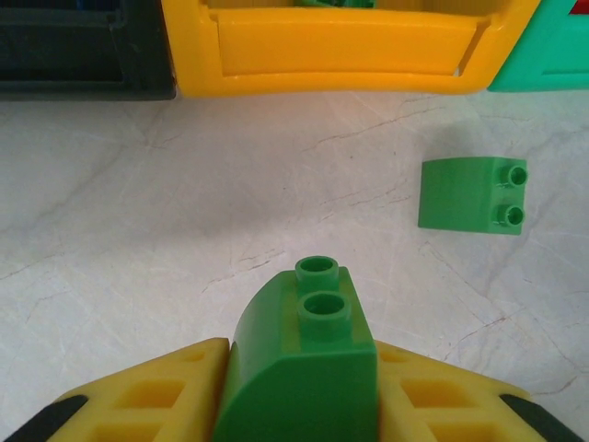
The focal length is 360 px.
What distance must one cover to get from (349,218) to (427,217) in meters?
0.037

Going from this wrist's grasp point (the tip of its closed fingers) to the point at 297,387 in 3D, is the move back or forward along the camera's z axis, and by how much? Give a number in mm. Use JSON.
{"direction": "back", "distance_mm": 27}

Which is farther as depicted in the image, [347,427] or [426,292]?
[426,292]

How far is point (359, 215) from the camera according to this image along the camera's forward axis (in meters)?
0.168

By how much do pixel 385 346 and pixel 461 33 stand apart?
111 millimetres

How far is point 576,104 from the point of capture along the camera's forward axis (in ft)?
0.606

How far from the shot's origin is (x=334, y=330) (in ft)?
0.217

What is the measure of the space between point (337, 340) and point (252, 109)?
0.119 meters

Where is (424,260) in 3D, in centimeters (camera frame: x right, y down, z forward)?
(6.5, 1.8, 17.4)

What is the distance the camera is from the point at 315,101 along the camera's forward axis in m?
0.163

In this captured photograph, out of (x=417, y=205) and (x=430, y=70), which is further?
(x=417, y=205)

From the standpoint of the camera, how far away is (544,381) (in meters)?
0.187

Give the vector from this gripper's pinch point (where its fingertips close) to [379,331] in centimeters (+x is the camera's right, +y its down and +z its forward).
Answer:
(4.2, 1.7, 7.9)

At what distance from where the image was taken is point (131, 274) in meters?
0.153

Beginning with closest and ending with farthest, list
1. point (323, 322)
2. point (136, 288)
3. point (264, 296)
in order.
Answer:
1. point (323, 322)
2. point (264, 296)
3. point (136, 288)

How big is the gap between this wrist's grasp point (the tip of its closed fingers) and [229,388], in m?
0.026

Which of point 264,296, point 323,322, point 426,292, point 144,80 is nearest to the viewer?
point 323,322

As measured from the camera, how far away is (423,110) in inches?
6.75

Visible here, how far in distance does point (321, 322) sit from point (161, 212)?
10.9 centimetres

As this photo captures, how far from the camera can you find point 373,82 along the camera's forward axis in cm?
13.3

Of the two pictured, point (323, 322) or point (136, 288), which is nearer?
point (323, 322)

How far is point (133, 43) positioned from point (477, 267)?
0.175 m

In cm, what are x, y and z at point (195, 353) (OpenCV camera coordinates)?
(-2.1, 2.9, 8.0)

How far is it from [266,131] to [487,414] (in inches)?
5.18

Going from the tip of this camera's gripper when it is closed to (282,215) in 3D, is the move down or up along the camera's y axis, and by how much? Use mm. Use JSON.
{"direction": "up", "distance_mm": 38}

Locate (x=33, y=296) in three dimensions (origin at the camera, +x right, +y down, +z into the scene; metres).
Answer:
(-0.105, 0.030, 0.147)

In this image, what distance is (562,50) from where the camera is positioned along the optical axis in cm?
13.4
